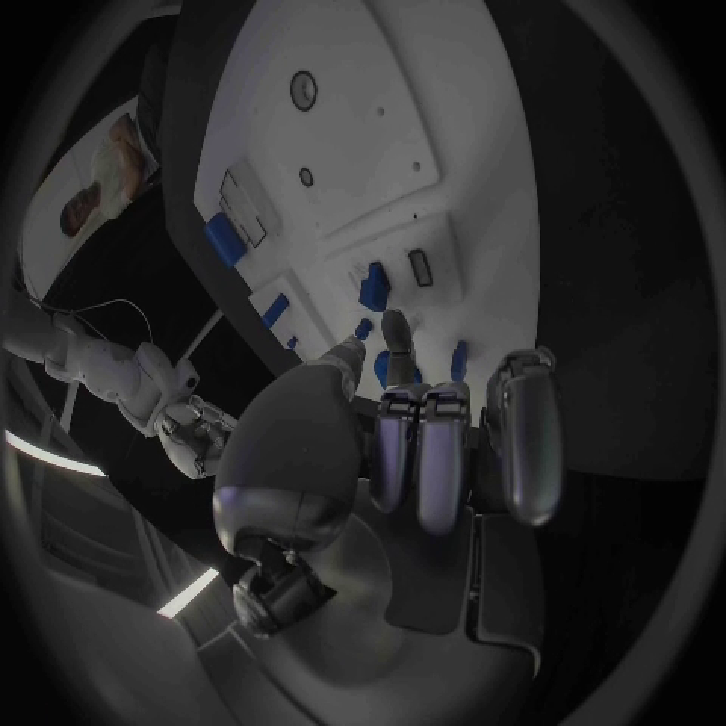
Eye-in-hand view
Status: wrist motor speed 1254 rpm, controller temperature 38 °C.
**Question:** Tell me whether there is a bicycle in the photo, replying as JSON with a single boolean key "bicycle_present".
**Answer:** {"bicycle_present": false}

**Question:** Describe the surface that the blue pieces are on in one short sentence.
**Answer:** The blue pieces are on a pale white or grey tabletop with raised panels.

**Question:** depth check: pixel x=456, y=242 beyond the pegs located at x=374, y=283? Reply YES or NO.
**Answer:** NO.

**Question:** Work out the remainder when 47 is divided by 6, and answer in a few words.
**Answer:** The remainder is 5.

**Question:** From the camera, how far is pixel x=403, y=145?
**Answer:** 3.3 inches.

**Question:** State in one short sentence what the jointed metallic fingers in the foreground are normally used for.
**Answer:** They are normally used for grasping and handling objects.

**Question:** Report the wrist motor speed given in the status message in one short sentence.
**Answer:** The wrist motor speed is 1254 rpm.

